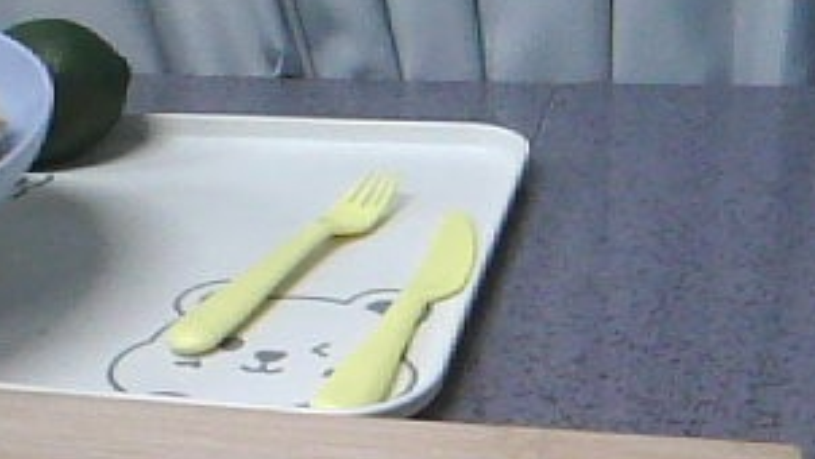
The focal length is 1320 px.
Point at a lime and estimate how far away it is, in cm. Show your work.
Pixel: (87, 68)
Endpoints: (61, 21), (89, 147)
Apparent size = √((89 − 61)² + (147 − 21)²) = 129 px
True size ≈ 6.1 cm
Distance from the camera = focal length × true size ÷ apparent size = 1320 × 6.1 ÷ 129 = 62.4 cm
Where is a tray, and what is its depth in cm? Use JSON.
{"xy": [58, 295], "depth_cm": 54.1}
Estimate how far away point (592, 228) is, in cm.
57.7
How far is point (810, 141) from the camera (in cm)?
64.5
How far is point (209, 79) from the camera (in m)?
0.78
